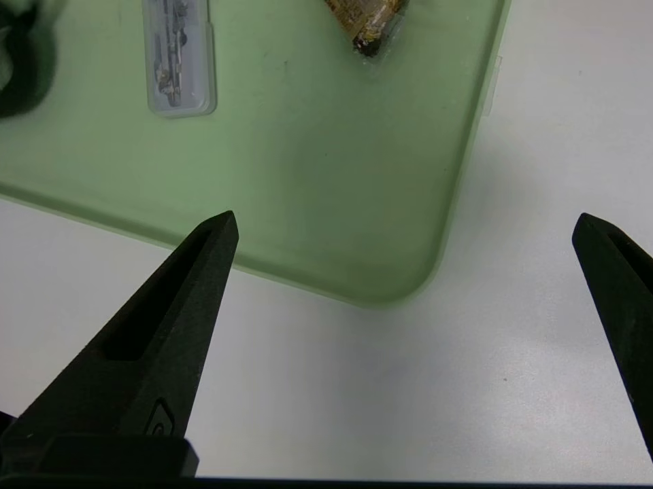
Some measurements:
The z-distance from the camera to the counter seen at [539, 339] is 21.3 centimetres.
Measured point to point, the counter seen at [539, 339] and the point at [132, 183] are 24.8 centimetres apart.
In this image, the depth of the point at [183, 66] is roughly 25.9 centimetres.
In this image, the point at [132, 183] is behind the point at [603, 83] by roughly 7.5 centimetres.
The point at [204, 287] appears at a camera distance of 10.0 centimetres.
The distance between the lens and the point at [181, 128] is 26.7 centimetres.
